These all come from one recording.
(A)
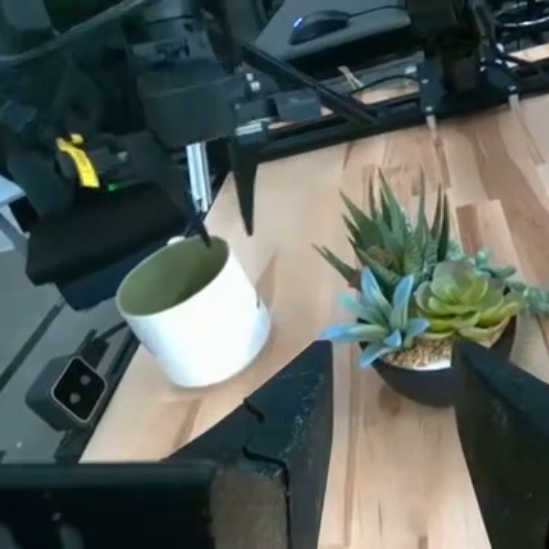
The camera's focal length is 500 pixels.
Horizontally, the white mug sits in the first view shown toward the left.
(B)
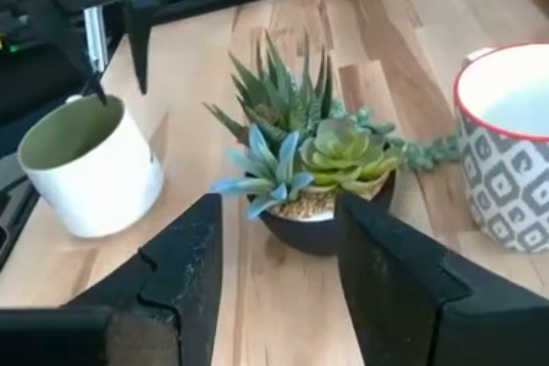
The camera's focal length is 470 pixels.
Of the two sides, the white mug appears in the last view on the left.
